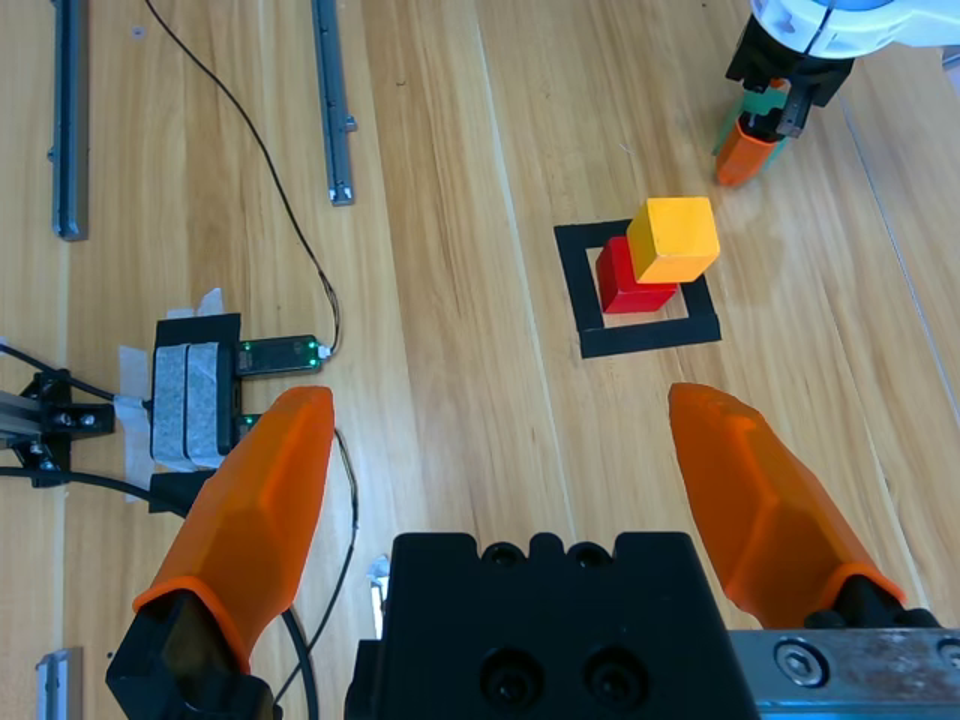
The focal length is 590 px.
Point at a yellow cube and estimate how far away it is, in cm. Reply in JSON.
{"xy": [675, 243], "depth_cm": 34.2}
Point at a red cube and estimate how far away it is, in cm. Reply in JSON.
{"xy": [621, 293], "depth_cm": 38.3}
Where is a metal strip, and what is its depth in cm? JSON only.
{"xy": [338, 120], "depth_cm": 42.9}
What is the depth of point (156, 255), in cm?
41.0
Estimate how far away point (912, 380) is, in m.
0.415
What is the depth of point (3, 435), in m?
0.339
